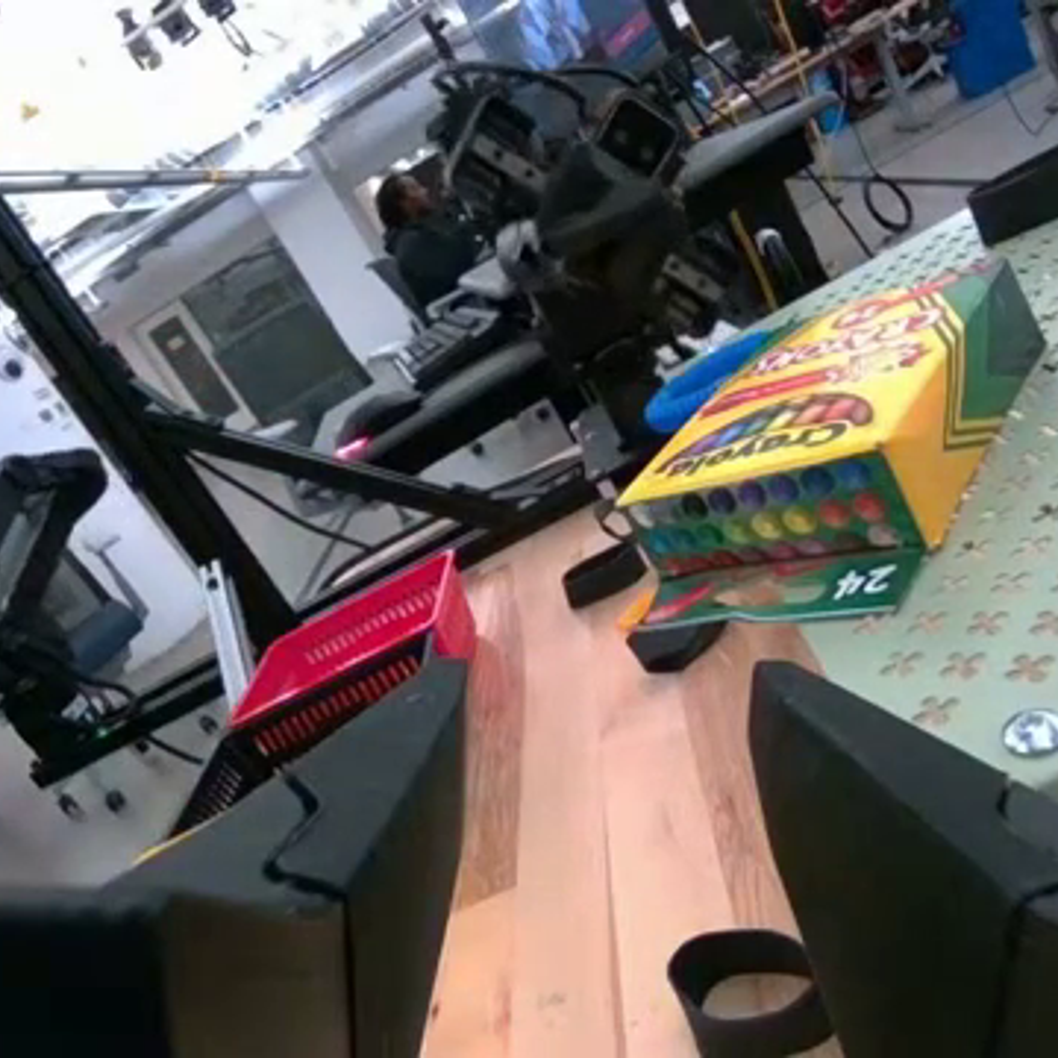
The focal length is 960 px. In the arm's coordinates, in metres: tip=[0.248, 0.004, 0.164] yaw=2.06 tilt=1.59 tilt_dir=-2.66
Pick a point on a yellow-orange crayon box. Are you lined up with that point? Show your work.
Yellow-orange crayon box: pixel (803, 483)
Going straight down, the gripper lands at: (788, 992)
Error right in the image: about 0.043 m
Error up in the image: about 0.102 m
Image right, in the arm's axes = (cos(yaw), sin(yaw)) = (cos(2.06), sin(2.06)) = (-0.470, 0.883)
Image up, in the arm's axes = (-sin(yaw), cos(yaw)) = (-0.883, -0.470)
Move = error right * image right + error up * image up = 0.043 * (-0.470, 0.883) + 0.102 * (-0.883, -0.470) = (-0.110, -0.010) m
Target = tip + move = (0.248, 0.004) + (-0.110, -0.010) = (0.138, -0.006) m
Distance to move = sqrt((-0.110)^2 + (-0.010)^2) = 0.110 m
Lined up (within 0.02 m)? 0.110 >= 0.02, so no
